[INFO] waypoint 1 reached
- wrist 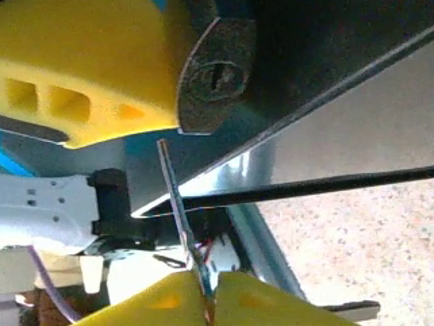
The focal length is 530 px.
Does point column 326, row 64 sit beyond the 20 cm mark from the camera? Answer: Nope.
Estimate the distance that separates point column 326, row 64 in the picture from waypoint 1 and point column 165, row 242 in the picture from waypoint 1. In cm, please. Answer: 48.8 cm.
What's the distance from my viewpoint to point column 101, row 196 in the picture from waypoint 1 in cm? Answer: 53.1 cm.
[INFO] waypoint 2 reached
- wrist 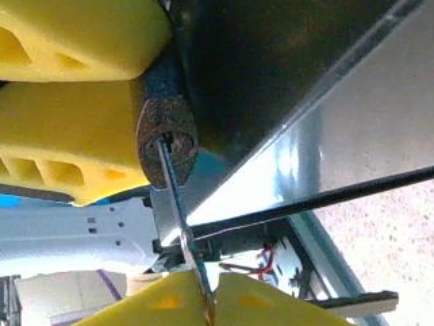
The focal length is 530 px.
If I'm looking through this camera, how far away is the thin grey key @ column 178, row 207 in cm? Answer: 10.2 cm.
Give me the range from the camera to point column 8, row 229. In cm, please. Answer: 46.5 cm.
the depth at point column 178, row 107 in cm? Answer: 10.2 cm.
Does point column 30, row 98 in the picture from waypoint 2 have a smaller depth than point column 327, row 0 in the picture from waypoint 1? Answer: Nope.
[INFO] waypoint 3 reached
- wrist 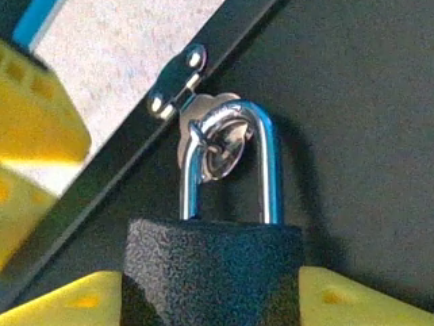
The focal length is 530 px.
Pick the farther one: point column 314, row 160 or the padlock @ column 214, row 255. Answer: Point column 314, row 160.
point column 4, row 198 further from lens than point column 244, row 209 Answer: Yep.
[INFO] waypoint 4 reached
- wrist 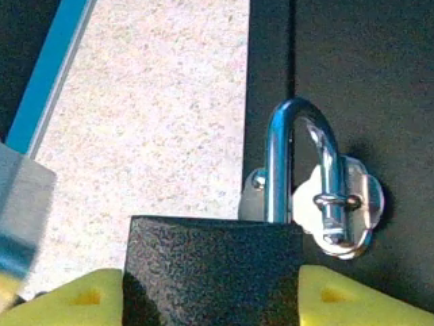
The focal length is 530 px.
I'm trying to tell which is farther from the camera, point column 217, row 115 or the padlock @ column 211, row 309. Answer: Point column 217, row 115.
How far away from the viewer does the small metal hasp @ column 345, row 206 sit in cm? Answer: 13.0 cm.
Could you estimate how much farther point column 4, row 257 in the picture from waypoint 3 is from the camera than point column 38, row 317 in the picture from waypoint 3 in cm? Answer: 9.3 cm.
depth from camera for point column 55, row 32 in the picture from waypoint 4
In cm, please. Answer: 66.0 cm.
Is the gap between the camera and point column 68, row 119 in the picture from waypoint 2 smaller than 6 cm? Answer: Nope.
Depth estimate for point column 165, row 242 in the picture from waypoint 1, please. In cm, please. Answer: 56.0 cm.
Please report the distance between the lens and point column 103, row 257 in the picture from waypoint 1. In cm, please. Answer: 52.9 cm.
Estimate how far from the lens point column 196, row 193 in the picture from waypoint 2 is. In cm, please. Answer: 15.7 cm.
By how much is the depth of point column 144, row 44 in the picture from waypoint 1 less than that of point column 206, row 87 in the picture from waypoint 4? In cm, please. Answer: 30.8 cm.
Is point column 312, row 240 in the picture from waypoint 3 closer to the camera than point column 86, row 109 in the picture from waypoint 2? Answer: Yep.
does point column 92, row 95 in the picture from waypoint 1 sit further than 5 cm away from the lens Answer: Yep.
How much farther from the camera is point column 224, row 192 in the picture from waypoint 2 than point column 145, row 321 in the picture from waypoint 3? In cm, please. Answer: 5.5 cm.
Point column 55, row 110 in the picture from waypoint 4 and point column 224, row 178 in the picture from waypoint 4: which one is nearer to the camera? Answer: Point column 224, row 178 in the picture from waypoint 4.
